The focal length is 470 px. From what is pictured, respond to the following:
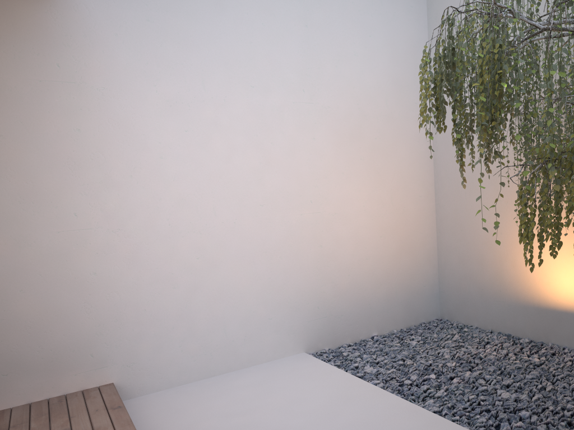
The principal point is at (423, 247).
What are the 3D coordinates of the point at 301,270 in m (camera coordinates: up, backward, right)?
(-0.19, -3.79, -0.95)

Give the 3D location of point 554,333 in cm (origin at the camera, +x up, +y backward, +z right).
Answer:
(-68, -370, 107)

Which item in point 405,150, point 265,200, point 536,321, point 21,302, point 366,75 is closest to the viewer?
point 21,302

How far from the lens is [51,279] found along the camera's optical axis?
2.79 metres

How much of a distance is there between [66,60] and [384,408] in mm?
2801

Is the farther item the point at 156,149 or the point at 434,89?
the point at 156,149

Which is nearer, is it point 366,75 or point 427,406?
point 427,406

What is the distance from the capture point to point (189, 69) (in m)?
3.21

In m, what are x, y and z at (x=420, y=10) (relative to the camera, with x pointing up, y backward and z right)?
(2.22, -4.43, -0.04)

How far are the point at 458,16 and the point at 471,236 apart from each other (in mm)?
1958

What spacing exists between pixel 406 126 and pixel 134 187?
230 centimetres

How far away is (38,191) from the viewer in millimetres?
2737

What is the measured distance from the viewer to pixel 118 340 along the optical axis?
302cm

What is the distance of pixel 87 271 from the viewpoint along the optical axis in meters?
2.90

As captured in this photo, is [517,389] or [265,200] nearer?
[517,389]

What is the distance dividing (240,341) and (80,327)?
100cm

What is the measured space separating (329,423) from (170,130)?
2.20 meters

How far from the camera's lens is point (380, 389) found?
2960 mm

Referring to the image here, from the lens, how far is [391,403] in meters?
2.74

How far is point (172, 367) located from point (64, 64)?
201 cm

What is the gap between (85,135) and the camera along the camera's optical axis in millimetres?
2863

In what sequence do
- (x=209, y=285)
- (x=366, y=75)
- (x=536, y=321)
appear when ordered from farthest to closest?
(x=366, y=75) > (x=536, y=321) > (x=209, y=285)

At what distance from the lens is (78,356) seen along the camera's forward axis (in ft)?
9.49
